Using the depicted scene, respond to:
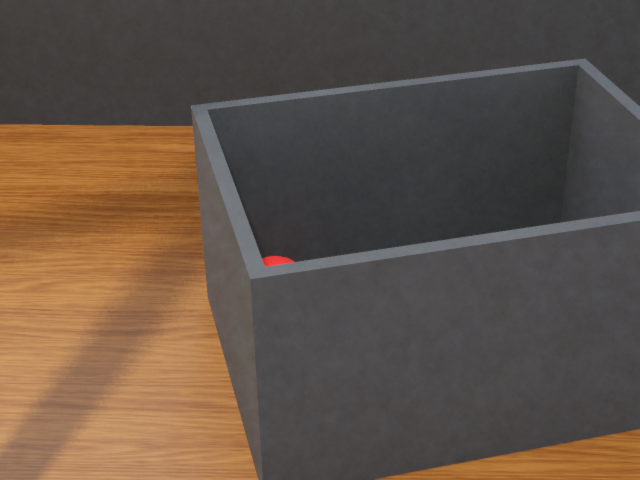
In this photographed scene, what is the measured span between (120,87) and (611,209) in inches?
32.52

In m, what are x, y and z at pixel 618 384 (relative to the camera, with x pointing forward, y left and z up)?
(0.948, -0.253, -0.123)

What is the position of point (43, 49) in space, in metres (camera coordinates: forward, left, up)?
(1.619, 0.401, 0.276)

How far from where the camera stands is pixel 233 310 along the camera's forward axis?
3.086 ft

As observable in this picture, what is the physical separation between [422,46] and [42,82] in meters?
0.560

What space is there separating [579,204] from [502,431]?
0.312 meters

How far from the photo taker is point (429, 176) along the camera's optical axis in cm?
113.8

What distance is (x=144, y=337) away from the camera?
1110 mm

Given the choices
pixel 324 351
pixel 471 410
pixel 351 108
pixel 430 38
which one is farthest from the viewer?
pixel 430 38

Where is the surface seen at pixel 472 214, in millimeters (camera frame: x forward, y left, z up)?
(1176, -161, 27)

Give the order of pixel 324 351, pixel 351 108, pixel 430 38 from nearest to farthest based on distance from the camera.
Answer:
pixel 324 351, pixel 351 108, pixel 430 38

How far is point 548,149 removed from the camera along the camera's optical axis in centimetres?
115.6

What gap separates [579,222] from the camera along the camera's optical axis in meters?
0.859

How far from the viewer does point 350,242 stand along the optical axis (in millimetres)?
1157

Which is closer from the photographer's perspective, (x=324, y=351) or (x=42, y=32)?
(x=324, y=351)

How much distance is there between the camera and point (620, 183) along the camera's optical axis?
1.060 metres

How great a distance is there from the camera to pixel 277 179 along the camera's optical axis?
3.600 ft

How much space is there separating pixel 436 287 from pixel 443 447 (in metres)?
0.166

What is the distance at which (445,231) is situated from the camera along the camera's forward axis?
3.869 ft

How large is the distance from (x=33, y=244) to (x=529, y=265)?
24.82 inches

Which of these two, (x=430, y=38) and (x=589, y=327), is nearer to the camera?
(x=589, y=327)

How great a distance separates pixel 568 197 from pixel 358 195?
0.230m
